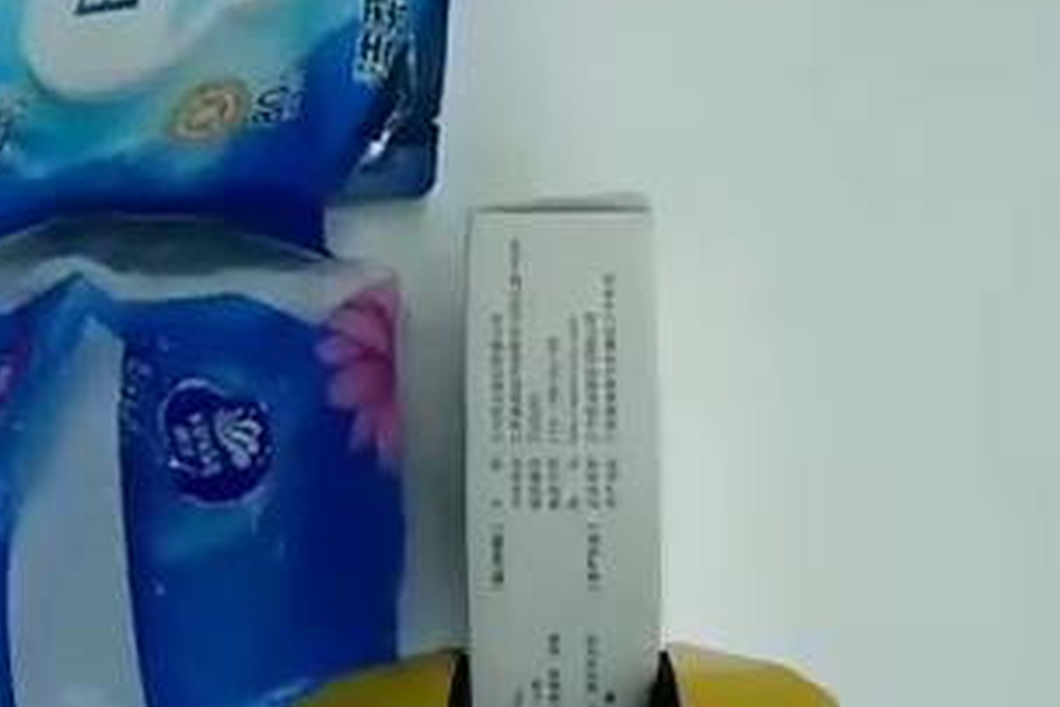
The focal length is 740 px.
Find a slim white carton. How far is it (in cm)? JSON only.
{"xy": [561, 519], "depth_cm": 10.1}
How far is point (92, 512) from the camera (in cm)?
9.3
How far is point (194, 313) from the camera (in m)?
0.11
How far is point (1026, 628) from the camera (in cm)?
17.9
